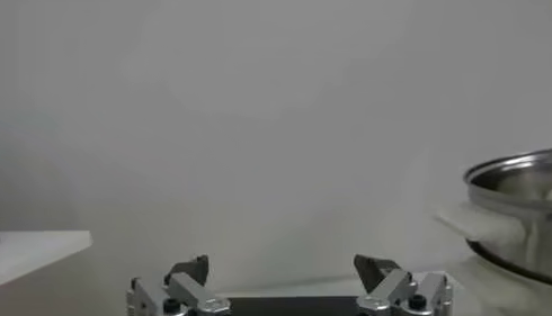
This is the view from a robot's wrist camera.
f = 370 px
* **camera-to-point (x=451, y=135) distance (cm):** 68
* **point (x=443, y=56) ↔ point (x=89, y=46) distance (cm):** 66
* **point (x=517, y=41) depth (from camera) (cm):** 65
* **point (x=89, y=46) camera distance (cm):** 72
